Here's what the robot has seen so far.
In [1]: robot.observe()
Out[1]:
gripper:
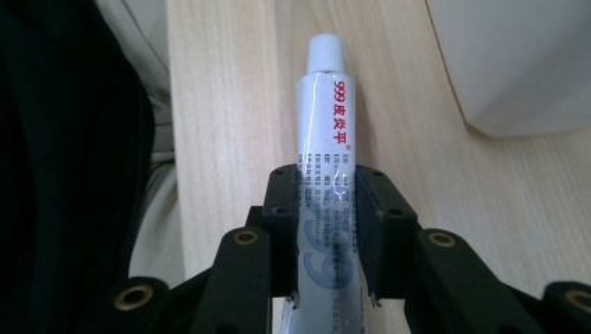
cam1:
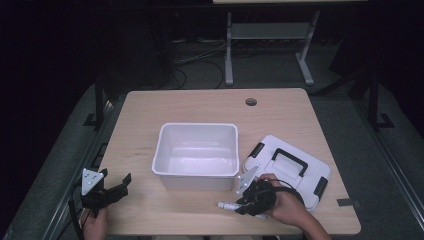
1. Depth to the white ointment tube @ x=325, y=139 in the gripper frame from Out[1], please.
Around 8.6 cm.
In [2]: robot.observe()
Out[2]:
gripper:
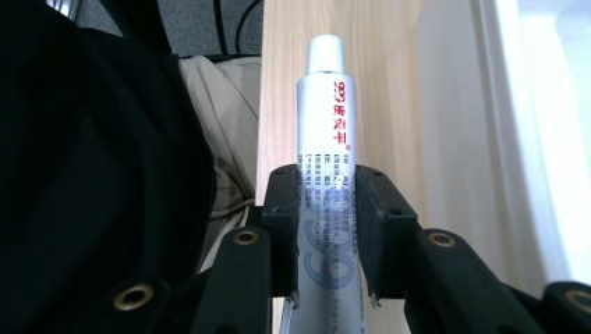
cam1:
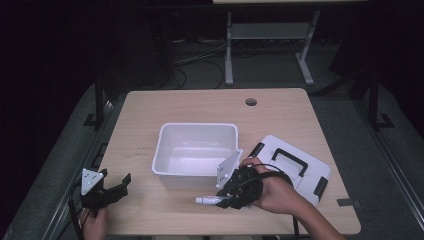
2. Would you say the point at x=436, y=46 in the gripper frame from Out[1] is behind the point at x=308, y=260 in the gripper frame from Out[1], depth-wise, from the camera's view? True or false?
True.
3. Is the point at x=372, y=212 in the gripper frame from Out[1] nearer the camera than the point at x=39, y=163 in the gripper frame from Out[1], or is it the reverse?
The point at x=372, y=212 in the gripper frame from Out[1].
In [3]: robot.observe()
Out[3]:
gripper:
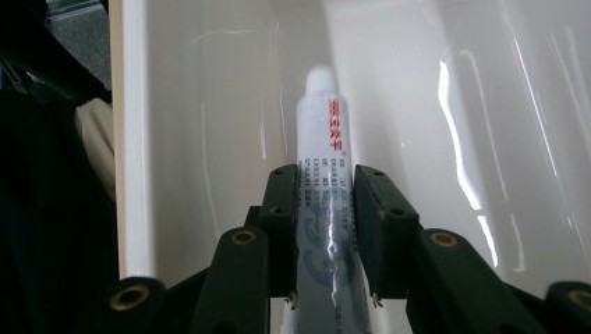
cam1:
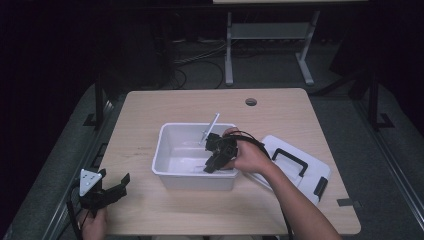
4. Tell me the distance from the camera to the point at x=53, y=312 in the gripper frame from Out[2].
Around 20.5 cm.
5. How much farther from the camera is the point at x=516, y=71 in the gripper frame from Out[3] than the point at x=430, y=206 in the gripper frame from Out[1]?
5.8 cm.
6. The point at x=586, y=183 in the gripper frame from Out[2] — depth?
Around 21.8 cm.
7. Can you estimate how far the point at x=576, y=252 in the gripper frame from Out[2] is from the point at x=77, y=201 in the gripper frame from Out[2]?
Around 35.4 cm.
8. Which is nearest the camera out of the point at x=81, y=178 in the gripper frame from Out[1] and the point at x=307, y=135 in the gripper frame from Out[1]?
The point at x=307, y=135 in the gripper frame from Out[1].
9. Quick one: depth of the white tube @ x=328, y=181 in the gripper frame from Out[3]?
Around 9.0 cm.
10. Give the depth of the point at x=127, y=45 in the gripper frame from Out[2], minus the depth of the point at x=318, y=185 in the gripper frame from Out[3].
25.0 cm.
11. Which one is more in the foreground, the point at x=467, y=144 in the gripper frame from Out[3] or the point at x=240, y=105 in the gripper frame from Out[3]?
The point at x=467, y=144 in the gripper frame from Out[3].
